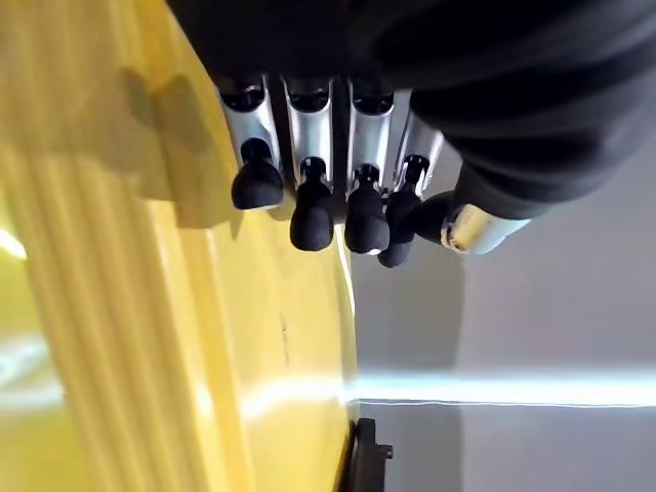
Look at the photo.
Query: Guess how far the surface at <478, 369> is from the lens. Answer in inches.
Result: approximately 33.6 in
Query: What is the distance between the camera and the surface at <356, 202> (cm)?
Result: approximately 11.0 cm
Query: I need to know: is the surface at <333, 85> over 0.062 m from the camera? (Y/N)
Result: Y
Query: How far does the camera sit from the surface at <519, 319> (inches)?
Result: approximately 32.3 in
